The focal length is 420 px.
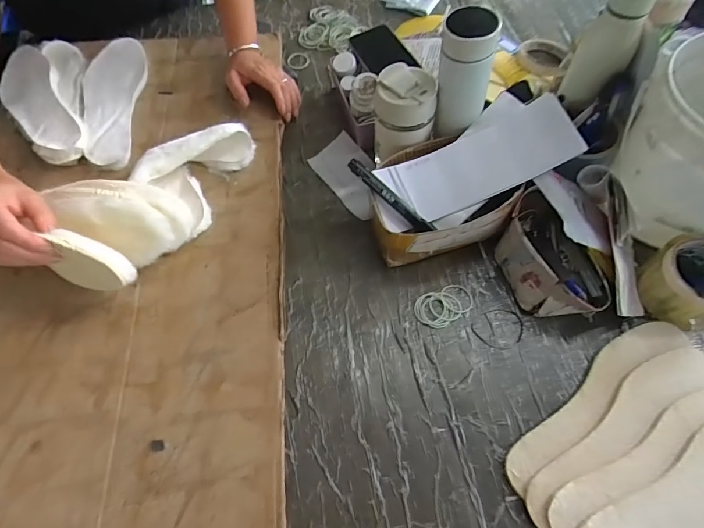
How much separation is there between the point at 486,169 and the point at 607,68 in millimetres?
192

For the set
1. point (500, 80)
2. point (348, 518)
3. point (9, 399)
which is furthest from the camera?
point (500, 80)

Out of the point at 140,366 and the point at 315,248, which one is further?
the point at 315,248

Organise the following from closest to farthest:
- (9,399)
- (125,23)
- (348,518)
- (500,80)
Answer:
(348,518)
(9,399)
(500,80)
(125,23)

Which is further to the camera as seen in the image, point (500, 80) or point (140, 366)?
point (500, 80)

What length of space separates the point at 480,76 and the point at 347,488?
0.51 metres

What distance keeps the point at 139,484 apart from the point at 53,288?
0.28 metres

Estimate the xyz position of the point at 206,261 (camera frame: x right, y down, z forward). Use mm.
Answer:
(-200, -3, 574)

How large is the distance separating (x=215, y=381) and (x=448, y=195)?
0.37 m

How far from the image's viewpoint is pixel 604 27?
1.633ft

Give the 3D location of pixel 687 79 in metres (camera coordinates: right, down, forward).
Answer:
(0.404, -0.222, 0.503)

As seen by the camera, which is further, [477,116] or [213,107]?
[213,107]

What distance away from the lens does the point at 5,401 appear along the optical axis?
485 millimetres

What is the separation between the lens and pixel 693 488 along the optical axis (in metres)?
0.42

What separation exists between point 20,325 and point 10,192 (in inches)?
7.17

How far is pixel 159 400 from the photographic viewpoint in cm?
49.0

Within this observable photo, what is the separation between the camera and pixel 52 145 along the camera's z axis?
612 millimetres

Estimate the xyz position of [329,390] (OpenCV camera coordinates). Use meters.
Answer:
(-0.027, 0.154, 0.508)

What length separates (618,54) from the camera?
1.659 feet

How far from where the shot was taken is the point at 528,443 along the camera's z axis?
457 millimetres

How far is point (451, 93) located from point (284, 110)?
28.1 cm

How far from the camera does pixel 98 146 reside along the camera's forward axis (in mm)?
640

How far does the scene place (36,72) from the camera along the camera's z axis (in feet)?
2.25
